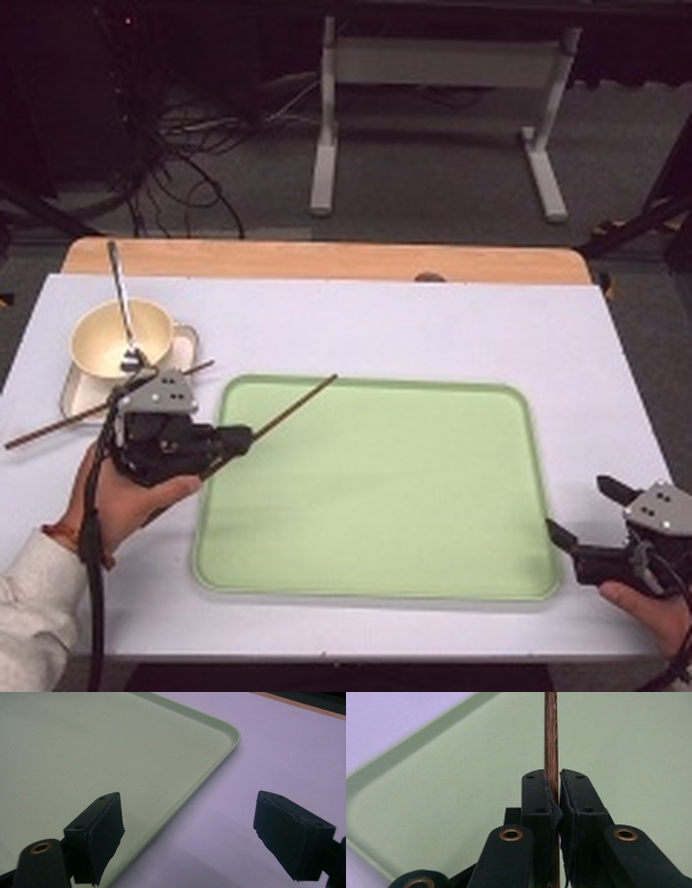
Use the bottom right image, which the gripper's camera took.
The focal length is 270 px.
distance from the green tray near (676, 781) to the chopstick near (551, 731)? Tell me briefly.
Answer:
About 0.175 m, straight-line.
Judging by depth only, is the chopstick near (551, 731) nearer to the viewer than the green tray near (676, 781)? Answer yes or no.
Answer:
Yes
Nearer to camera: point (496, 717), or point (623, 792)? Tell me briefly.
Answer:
The closer one is point (623, 792).
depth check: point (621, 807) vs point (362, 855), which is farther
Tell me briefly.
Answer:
The farther one is point (621, 807).
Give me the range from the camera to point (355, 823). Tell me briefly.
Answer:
0.186 m, roughly.
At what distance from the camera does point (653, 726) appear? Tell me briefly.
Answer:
The depth is 0.284 m.
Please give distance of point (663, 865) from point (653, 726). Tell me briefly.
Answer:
It's about 0.263 m.
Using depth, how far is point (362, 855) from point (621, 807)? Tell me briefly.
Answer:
I get 0.184 m.
